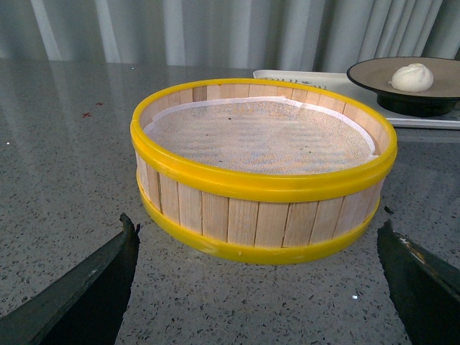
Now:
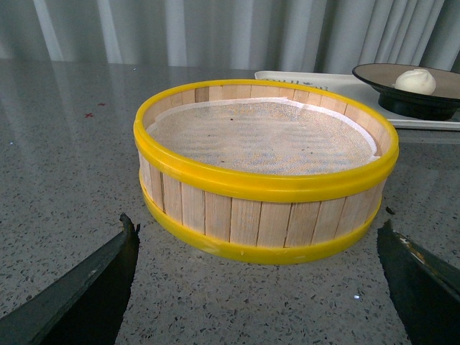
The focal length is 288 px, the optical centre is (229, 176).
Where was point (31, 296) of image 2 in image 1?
[27, 297]
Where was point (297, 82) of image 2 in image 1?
[296, 81]
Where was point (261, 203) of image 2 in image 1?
[259, 203]
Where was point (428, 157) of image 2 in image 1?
[426, 156]
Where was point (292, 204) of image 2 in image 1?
[289, 204]
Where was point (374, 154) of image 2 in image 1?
[373, 153]
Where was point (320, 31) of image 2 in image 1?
[319, 30]
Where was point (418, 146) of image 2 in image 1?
[417, 145]
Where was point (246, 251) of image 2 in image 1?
[244, 252]
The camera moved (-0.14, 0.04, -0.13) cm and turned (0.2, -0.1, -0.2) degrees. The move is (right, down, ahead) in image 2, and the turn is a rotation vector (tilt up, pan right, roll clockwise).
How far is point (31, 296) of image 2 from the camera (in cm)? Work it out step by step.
In image 1: (27, 297)
Lens distortion: small
Corrected for the turn = (27, 297) rotated by (-0.2, 0.1, 0.2) degrees = (27, 297)
Shift in x = 27 - 31 = -4 px, too small to triangulate
Depth ≈ 16.6 cm
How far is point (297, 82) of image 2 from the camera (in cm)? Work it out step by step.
In image 1: (296, 81)
Lens distortion: small
Corrected for the turn = (296, 81) rotated by (-0.2, 0.1, 0.2) degrees = (297, 82)
Shift in x = 297 - 297 = 0 px, too small to triangulate
Depth ≈ 63.9 cm
